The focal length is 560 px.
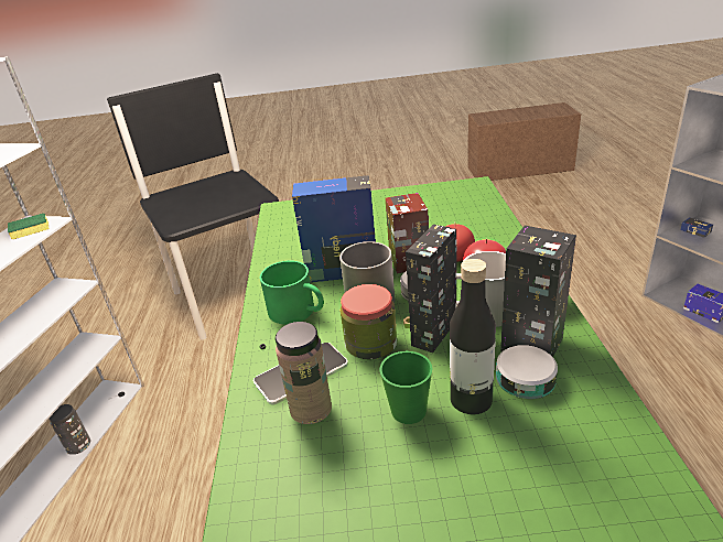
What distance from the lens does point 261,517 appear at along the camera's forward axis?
68.2 centimetres

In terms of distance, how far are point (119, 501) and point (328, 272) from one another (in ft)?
3.246

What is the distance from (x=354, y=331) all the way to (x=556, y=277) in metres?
0.308

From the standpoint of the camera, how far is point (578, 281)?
2218 millimetres

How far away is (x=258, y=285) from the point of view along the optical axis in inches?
44.08

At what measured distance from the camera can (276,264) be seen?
102.9cm

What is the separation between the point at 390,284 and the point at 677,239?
4.556ft

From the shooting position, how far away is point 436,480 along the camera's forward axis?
704 millimetres

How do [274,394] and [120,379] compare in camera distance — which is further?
[120,379]

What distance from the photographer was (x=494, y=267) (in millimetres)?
979

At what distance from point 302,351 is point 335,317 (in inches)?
11.17

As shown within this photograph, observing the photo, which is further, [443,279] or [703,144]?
[703,144]

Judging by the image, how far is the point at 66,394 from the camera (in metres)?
1.597

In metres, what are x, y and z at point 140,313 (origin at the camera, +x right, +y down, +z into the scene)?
(-0.924, 0.179, 2.310)

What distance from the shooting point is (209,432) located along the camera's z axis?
1727 millimetres

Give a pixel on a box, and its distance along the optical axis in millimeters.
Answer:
(405, 225), 1055 millimeters

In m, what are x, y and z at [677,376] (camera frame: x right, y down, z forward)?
(0.978, 0.327, 1.753)

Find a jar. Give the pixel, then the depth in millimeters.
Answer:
(303,372), 741 millimeters

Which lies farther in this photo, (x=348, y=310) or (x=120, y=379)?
(x=120, y=379)
